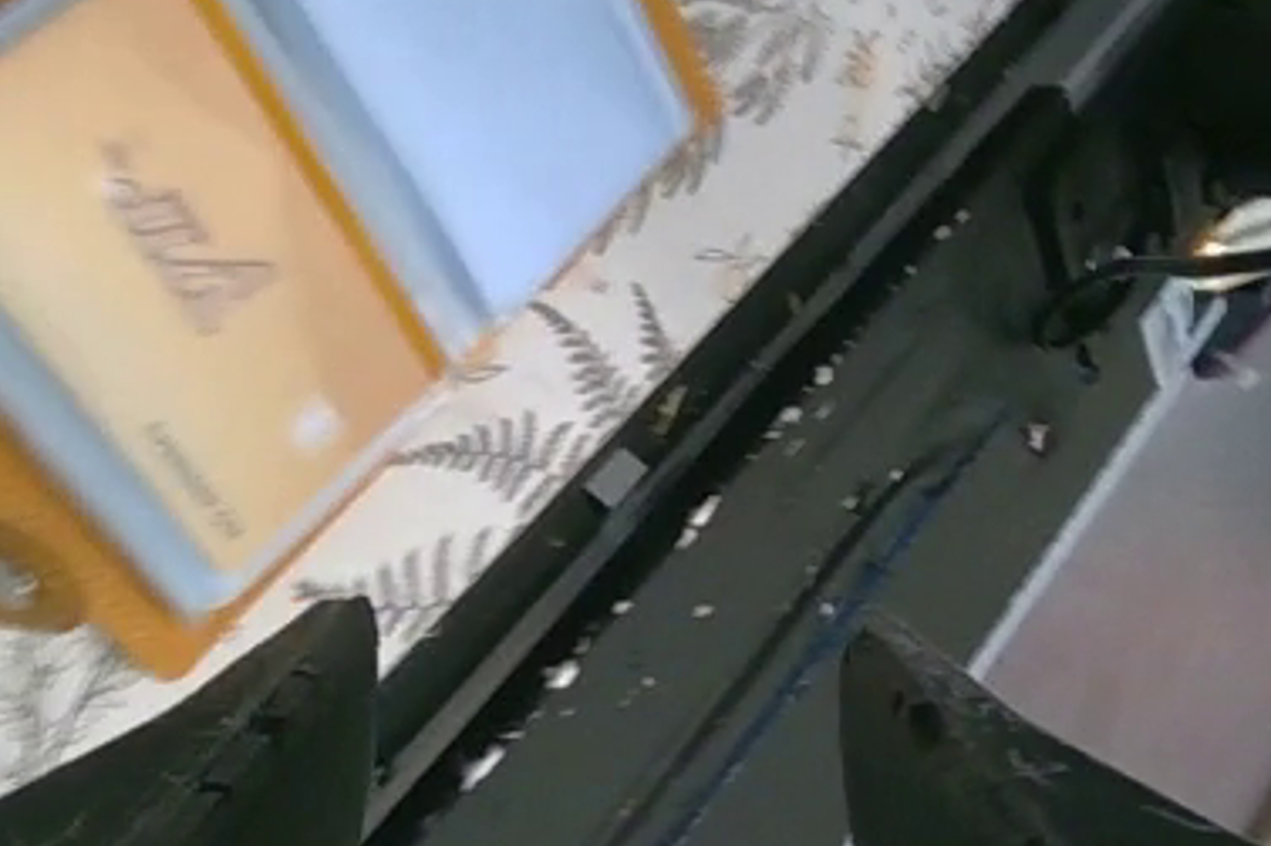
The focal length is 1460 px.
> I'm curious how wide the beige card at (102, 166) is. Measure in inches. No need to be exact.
2 inches
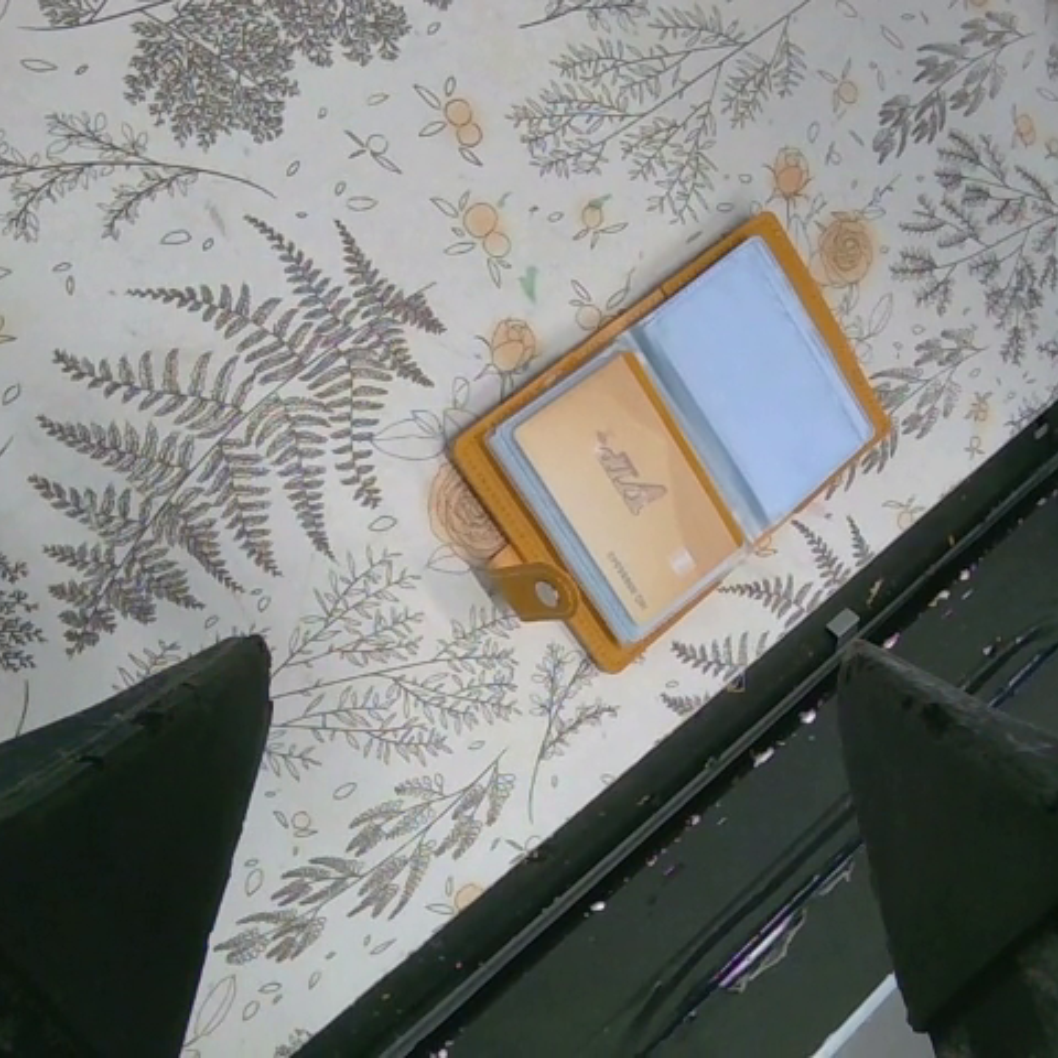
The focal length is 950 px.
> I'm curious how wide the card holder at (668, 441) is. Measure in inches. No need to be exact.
4 inches
